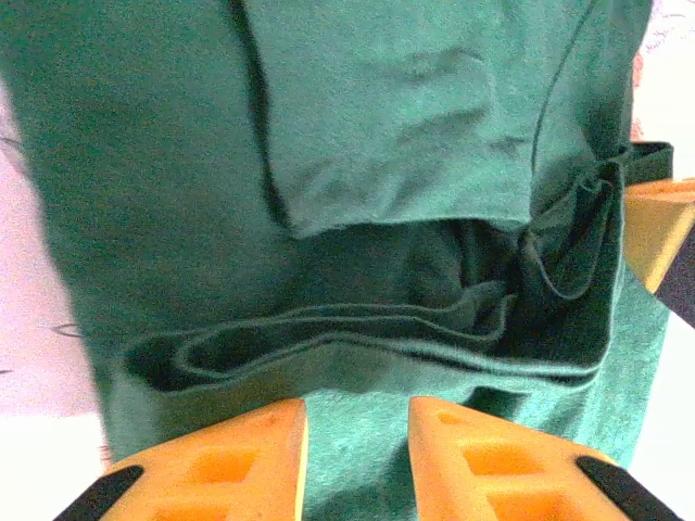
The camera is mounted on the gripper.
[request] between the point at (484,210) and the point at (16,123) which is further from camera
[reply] The point at (484,210).
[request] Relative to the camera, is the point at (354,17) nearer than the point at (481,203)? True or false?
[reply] True.
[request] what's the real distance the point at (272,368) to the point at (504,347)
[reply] 81 mm.
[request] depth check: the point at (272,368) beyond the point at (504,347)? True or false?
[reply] False.
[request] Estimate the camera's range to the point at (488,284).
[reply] 133 mm.
